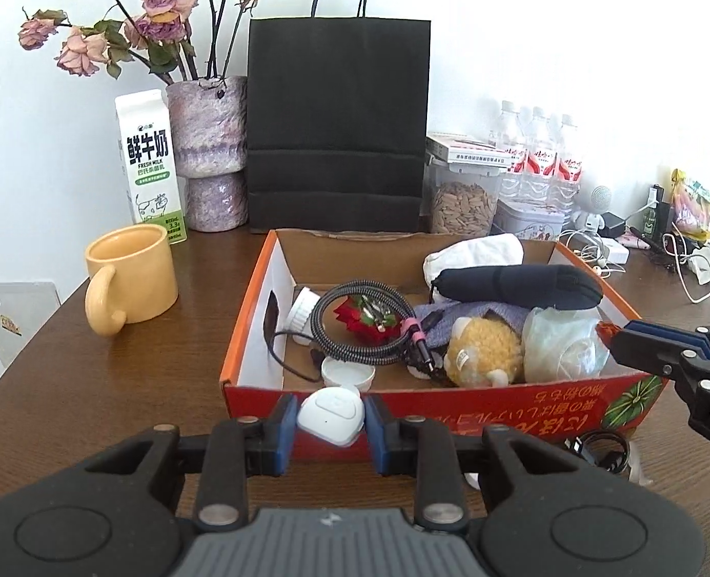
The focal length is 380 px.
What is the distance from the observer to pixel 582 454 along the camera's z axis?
0.705 feet

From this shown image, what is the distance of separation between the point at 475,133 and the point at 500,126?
0.151 ft

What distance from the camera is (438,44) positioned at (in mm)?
539

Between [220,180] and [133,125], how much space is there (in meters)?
0.163

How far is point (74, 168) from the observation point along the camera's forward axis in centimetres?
60.3

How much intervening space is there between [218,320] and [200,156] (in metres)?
0.274

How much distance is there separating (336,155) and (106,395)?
0.425m

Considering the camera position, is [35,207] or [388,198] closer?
[388,198]

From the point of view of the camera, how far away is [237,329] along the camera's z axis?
0.236 m

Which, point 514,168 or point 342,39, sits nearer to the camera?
point 342,39

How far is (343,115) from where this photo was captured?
50.0 cm

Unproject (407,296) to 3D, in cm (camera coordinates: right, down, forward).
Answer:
(5.8, 0.9, 42.1)

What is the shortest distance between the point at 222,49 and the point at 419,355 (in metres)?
0.565

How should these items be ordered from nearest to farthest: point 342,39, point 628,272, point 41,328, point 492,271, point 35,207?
1. point 492,271
2. point 41,328
3. point 342,39
4. point 628,272
5. point 35,207

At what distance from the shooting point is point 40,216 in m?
0.643

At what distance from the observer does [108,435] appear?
230 mm

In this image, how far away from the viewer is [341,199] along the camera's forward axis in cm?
55.6

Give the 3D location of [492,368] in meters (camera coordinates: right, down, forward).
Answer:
(0.093, 0.053, 0.243)

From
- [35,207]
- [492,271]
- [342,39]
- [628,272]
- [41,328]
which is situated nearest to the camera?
[492,271]

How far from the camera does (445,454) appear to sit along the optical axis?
0.264 ft

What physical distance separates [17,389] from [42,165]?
0.608 m

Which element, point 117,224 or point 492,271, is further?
point 117,224

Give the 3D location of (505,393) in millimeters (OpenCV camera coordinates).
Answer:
(87, 59, 202)
